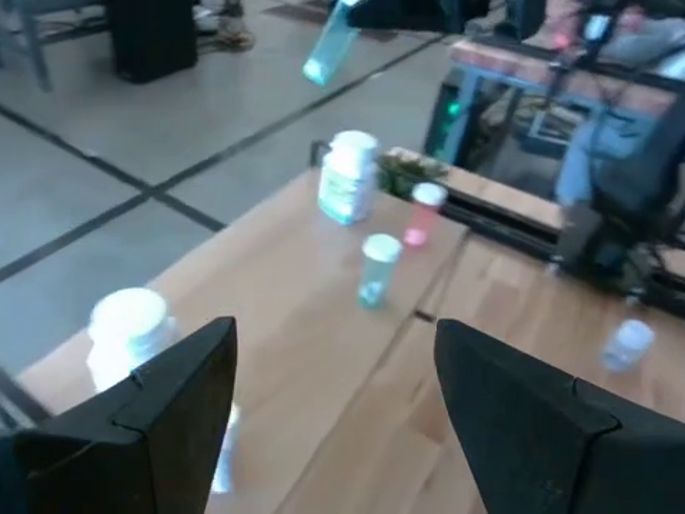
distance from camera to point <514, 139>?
254.1 centimeters
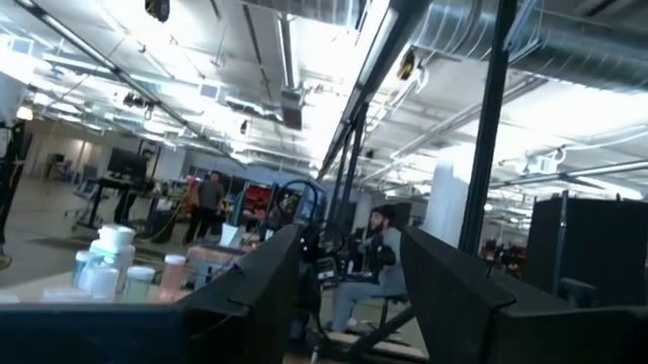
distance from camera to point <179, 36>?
345.6 centimeters
